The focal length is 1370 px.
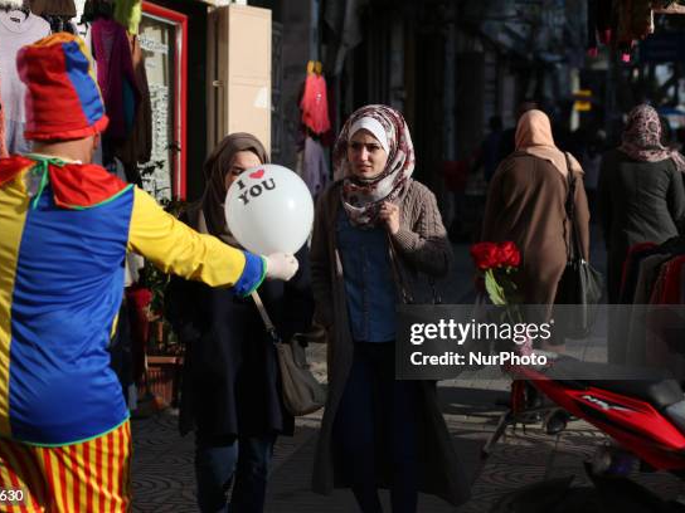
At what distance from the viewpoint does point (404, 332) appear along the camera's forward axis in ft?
17.1

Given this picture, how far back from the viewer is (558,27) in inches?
1536

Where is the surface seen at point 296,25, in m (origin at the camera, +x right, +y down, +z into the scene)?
(-0.45, -2.25, 13.30)

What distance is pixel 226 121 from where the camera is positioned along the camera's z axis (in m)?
10.6

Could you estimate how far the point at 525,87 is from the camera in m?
38.5

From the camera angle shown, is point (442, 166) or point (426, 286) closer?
point (426, 286)

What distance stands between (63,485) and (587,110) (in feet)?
170

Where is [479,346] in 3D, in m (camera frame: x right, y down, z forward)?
(0.66, 0.43, 6.60)

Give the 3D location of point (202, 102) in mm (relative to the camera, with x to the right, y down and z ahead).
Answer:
(-1127, -1238, 10972)

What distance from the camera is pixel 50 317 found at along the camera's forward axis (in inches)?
136

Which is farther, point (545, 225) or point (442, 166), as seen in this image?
point (442, 166)

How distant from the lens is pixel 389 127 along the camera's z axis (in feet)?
17.0

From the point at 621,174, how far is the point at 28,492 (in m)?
5.92

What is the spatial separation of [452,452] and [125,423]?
1.98m

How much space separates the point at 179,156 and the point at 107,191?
24.0 ft

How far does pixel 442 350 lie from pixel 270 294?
722 mm

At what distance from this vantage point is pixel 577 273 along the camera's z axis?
327 inches

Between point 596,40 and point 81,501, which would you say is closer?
point 81,501

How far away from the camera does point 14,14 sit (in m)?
6.72

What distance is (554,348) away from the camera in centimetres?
873

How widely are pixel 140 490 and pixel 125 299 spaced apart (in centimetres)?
175

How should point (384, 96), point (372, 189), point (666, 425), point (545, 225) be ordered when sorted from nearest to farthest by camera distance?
point (666, 425)
point (372, 189)
point (545, 225)
point (384, 96)

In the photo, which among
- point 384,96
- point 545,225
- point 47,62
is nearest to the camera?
point 47,62
